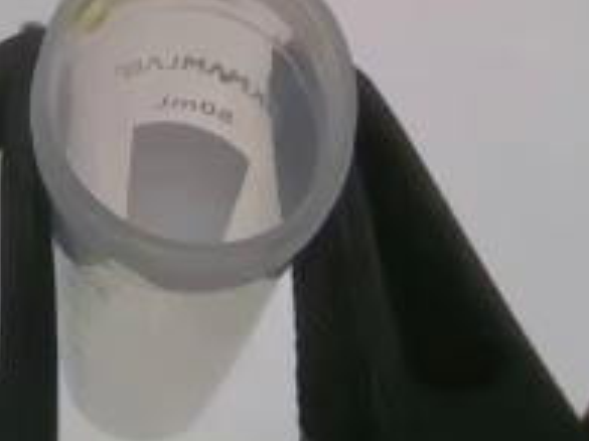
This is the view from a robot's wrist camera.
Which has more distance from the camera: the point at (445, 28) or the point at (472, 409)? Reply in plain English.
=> Seen from the camera, of the point at (472, 409) and the point at (445, 28) the further one is the point at (445, 28).
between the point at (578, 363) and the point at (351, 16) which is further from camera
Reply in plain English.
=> Of the point at (578, 363) and the point at (351, 16), the more remote from the camera is the point at (578, 363).
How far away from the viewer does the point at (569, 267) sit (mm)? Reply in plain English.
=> The depth of the point at (569, 267) is 363 millimetres.
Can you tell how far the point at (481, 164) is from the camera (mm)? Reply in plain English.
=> The estimated depth of the point at (481, 164) from the camera is 344 millimetres.
